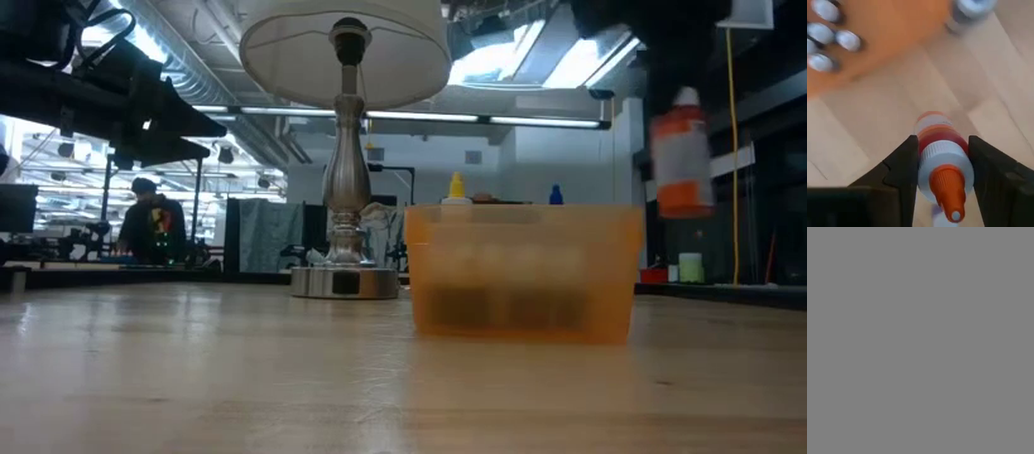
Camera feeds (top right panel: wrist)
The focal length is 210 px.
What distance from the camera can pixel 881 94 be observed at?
0.26 m

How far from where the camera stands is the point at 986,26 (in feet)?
0.79

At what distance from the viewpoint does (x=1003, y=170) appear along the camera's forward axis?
67mm

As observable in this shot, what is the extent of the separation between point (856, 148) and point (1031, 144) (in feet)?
0.77

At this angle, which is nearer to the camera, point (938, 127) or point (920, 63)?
point (938, 127)

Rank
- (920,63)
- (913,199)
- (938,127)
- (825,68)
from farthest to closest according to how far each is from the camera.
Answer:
(920,63), (825,68), (938,127), (913,199)

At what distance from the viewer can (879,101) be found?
262 millimetres

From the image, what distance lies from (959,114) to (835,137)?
0.546ft

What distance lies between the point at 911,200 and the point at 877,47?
0.685 feet

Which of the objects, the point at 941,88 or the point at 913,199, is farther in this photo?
the point at 941,88

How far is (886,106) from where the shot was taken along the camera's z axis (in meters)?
0.26

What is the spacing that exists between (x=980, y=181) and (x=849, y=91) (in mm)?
216

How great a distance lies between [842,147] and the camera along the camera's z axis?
0.28m

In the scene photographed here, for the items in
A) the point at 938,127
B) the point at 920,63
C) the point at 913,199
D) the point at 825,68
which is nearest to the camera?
the point at 913,199

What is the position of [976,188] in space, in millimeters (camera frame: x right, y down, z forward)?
(25, 34, 90)

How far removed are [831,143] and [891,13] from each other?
18.1 centimetres

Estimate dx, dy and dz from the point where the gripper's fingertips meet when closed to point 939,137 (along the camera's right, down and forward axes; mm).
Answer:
(-5, -7, -8)

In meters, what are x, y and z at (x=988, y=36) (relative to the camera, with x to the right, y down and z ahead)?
(0.083, -0.092, 0.243)

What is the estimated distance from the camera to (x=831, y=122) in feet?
0.88

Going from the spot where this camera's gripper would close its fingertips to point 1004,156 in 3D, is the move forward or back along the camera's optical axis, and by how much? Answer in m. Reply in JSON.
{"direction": "back", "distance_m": 0.029}

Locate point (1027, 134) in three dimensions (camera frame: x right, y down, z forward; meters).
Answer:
(0.142, 0.027, 0.265)

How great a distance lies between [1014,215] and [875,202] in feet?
0.14

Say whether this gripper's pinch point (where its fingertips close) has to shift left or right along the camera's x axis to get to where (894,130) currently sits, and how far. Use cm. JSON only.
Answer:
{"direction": "left", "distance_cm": 4.7}

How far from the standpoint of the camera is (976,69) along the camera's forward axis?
9.86 inches

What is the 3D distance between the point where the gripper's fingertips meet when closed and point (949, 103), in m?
0.16

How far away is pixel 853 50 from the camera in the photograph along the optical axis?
9.63 inches

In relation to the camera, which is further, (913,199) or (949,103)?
(949,103)
